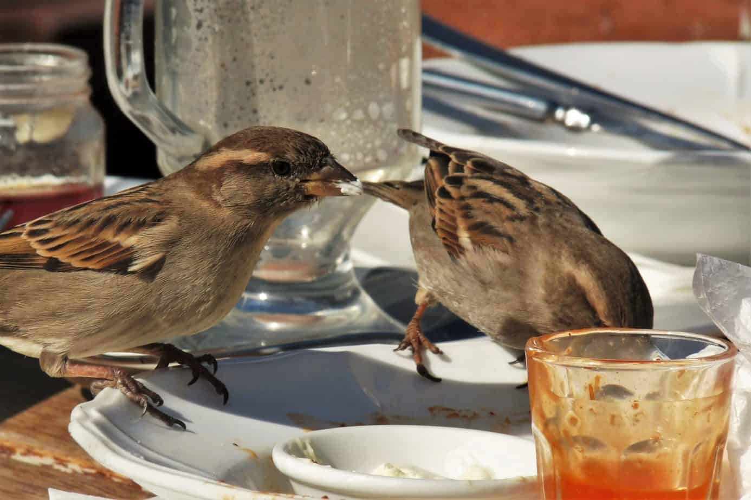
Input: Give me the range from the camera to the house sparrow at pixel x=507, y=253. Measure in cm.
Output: About 44.9 centimeters.
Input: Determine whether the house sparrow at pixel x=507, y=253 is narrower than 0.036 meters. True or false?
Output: false
